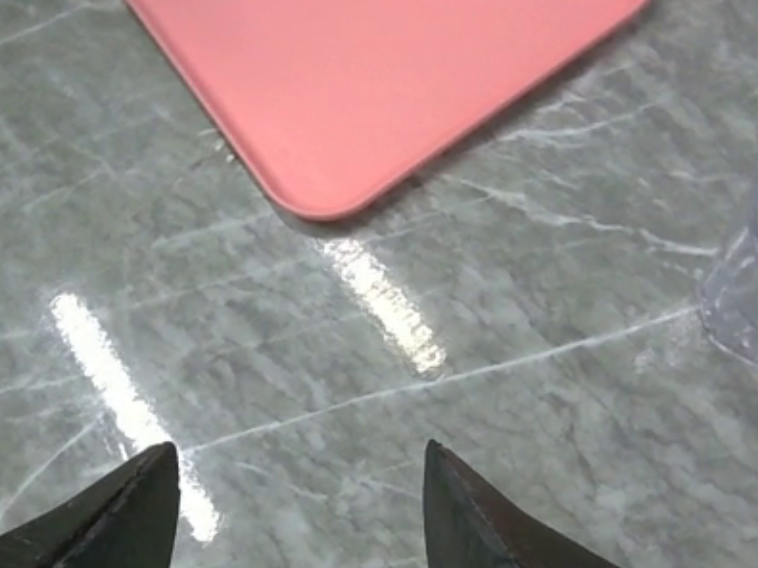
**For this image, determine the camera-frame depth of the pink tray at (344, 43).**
384 mm.

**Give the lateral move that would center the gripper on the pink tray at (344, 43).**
Right 14 mm.

